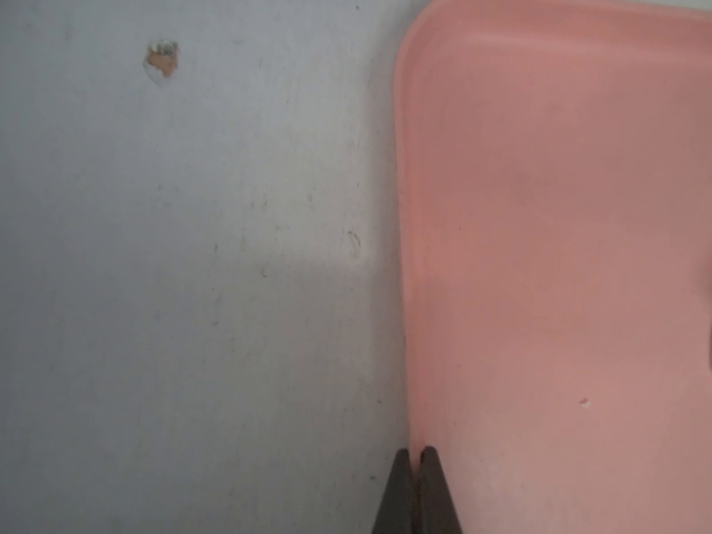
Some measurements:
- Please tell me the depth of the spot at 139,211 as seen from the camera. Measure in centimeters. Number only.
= 10.4
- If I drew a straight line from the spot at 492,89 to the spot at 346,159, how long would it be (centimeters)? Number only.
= 6.5
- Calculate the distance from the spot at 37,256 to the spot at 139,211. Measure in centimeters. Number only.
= 3.0
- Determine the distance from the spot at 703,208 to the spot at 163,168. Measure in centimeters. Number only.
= 20.4
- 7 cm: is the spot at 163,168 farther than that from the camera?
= Yes
